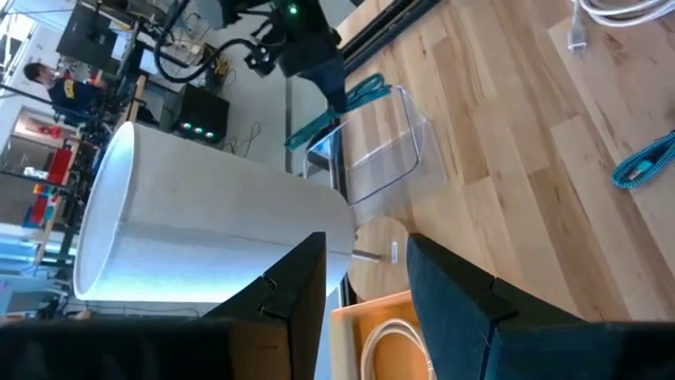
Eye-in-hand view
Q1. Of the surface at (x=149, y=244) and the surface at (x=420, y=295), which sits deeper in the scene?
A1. the surface at (x=149, y=244)

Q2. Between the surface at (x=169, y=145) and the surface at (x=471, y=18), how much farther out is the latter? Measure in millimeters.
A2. around 309 millimetres

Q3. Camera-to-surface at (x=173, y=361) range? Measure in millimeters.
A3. around 35 millimetres

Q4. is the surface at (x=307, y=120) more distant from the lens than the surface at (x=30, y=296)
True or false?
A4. false

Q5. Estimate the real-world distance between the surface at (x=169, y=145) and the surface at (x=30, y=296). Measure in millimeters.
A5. around 5515 millimetres

